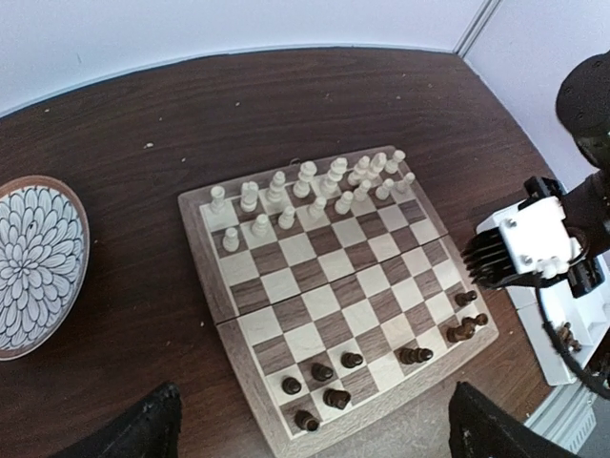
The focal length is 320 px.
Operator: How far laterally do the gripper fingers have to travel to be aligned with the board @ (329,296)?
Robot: Right: 0.5 in.
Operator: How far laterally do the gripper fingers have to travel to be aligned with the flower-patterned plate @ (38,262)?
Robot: Left: 11.8 in.
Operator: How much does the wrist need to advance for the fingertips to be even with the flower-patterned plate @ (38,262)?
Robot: 6.3 in.
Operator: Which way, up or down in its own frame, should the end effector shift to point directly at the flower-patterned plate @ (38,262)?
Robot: Down.
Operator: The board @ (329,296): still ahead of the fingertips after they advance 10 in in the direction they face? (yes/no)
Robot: No.
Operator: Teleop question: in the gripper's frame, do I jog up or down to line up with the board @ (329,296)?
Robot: Down.
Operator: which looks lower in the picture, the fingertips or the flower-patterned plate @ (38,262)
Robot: The fingertips.
